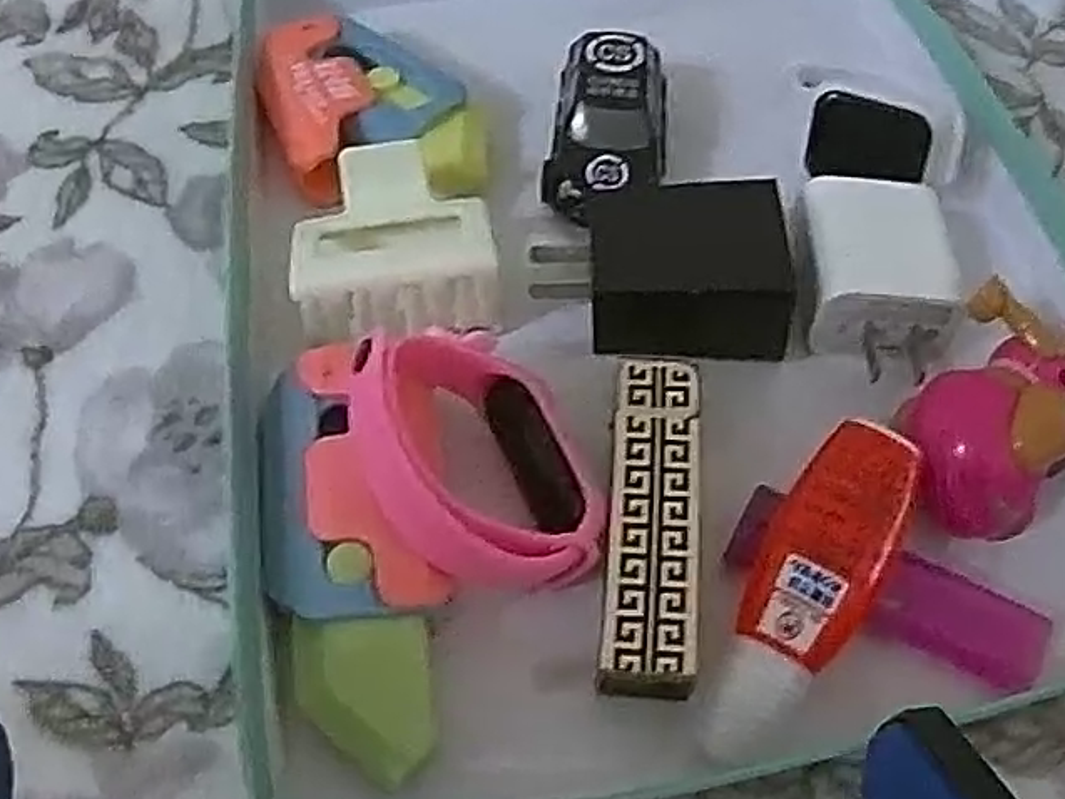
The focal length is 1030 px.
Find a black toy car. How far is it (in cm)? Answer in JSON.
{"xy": [607, 109], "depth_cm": 27.7}
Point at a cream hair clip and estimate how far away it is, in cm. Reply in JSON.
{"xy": [395, 251], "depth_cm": 24.8}
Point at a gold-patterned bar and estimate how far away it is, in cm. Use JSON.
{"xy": [654, 535], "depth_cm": 21.7}
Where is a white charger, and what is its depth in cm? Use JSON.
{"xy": [880, 259], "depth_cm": 24.0}
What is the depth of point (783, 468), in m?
0.239
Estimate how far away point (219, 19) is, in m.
0.368
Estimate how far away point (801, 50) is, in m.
0.330
